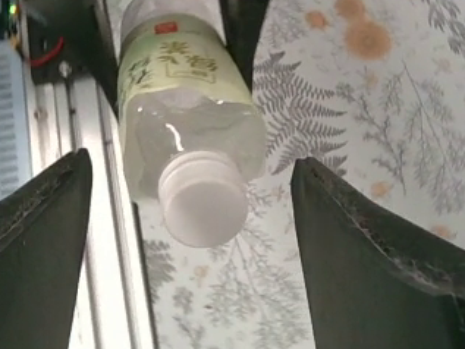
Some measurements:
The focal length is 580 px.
- Which is safer from a crop that removes the top part of the photo, the white cap at pixel (203, 189) or the bottle at pixel (192, 132)?
- The white cap.
- Ranked by vertical place in the image, with rank 1 nearest the top edge, which of the bottle at pixel (192, 132) or the white cap at pixel (203, 189) has the higher-numbered rank?
- The white cap.
